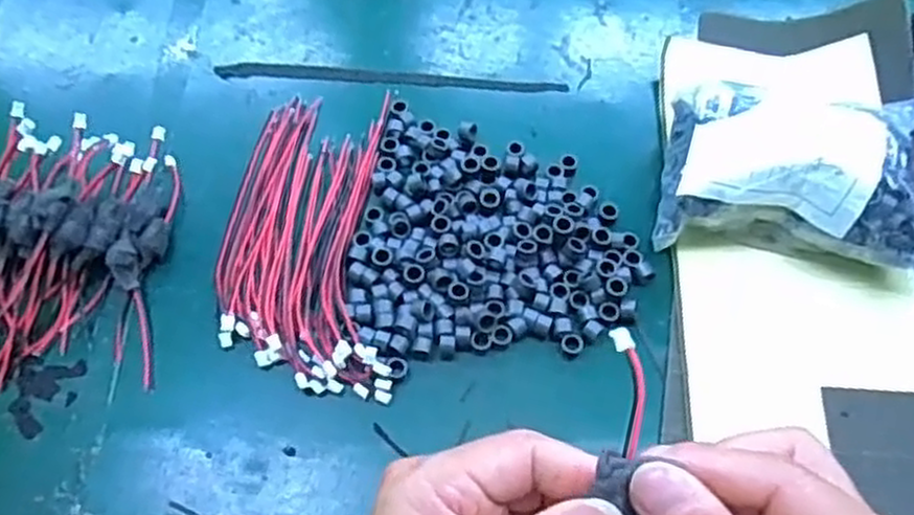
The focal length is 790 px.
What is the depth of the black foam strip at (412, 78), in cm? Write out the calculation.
Opposite edges: (213, 70), (567, 85)
True size ≈ 20.6 cm
Size in pixels = √((567 - 213)² + (85 - 70)²) = 354 px
Depth = focal length · true size / size in pixels = 790 · 20.6 / 354 = 46.0 cm
